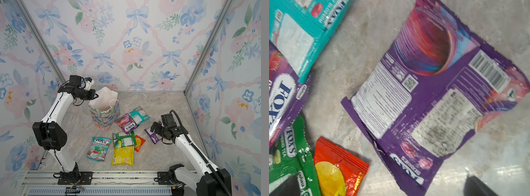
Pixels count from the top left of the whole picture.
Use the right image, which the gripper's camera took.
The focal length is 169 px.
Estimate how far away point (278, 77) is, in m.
0.248
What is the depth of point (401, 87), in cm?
16.9
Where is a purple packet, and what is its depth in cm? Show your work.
Location: (436, 94)
Opposite edges: (372, 144), (479, 37)
Span in pixels = √((479 - 372)² + (144 - 37)²) = 151 px
Physical span ≈ 14.9 cm
Depth = focal length · physical span / span in pixels = 169 · 14.9 / 151 = 16.7 cm
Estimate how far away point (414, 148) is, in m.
0.169
